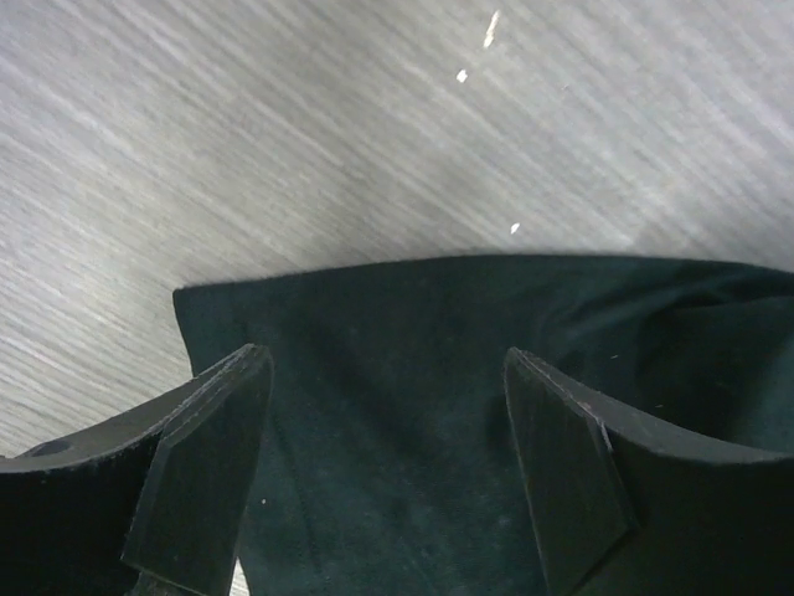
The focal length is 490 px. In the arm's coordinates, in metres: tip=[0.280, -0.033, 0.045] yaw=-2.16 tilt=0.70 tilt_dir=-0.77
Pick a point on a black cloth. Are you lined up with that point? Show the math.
Black cloth: pixel (387, 491)
Spot straight below the gripper: (375, 334)
Offset right in the picture: about 0.005 m
Offset up in the picture: about -0.064 m
Picture right, in the arm's axes = (cos(yaw), sin(yaw)) = (cos(-2.16), sin(-2.16)) = (-0.556, -0.831)
Picture up, in the arm's axes = (-sin(yaw), cos(yaw)) = (0.831, -0.556)
Move = offset right * picture right + offset up * picture up = 0.005 * (-0.556, -0.831) + (-0.064) * (0.831, -0.556) = (-0.056, 0.031) m
Goal = tip + move = (0.280, -0.033) + (-0.056, 0.031) = (0.224, -0.002) m
Distance to move = sqrt((-0.056)^2 + 0.031^2) = 0.064 m
Lined up (within 0.02 m)? 0.064 >= 0.02, so no
